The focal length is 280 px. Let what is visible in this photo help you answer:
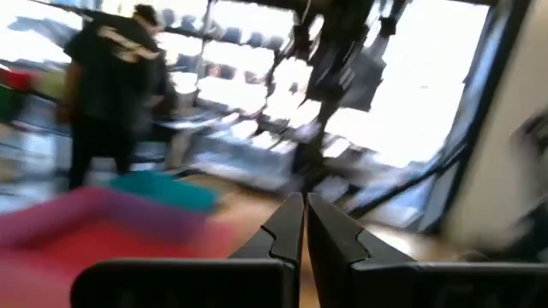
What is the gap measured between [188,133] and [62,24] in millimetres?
1434

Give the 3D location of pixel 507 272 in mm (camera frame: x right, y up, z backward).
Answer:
(29, -15, -35)

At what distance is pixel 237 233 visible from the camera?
1.809 feet

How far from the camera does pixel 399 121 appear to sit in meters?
1.453

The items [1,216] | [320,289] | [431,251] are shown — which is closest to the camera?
[320,289]

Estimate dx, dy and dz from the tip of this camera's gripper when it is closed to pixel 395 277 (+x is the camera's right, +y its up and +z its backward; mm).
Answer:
(7, 1, 69)

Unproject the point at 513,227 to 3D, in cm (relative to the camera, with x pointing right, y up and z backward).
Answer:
(63.7, -19.0, -73.8)

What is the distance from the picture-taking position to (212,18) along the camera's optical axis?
7.247 feet

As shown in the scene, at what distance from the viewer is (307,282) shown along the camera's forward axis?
0.445 metres

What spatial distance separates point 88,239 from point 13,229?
9.3 centimetres

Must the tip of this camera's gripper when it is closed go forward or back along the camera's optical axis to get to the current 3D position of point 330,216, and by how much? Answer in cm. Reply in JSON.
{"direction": "back", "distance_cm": 2.7}

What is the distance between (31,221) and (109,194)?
0.352 feet

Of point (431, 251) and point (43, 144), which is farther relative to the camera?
point (43, 144)

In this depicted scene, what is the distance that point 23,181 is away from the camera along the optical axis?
230.3 centimetres

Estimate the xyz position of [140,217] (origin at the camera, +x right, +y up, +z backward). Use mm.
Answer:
(-225, -101, -457)

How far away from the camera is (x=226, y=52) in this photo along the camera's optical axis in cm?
221.3

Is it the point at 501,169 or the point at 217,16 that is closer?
the point at 501,169

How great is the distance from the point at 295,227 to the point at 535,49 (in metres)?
0.913

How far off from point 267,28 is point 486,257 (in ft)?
6.452

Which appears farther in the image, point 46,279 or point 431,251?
point 431,251

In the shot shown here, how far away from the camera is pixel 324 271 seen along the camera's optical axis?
7.8 centimetres

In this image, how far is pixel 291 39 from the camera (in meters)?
0.522

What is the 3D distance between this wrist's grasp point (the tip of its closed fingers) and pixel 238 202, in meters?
0.624

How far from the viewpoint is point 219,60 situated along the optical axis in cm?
223.5

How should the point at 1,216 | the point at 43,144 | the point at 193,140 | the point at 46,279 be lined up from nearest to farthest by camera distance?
the point at 46,279 < the point at 1,216 < the point at 193,140 < the point at 43,144

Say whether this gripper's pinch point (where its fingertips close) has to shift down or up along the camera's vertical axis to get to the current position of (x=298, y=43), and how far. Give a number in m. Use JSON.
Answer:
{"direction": "up", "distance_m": 0.232}

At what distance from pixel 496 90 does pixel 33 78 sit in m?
2.872
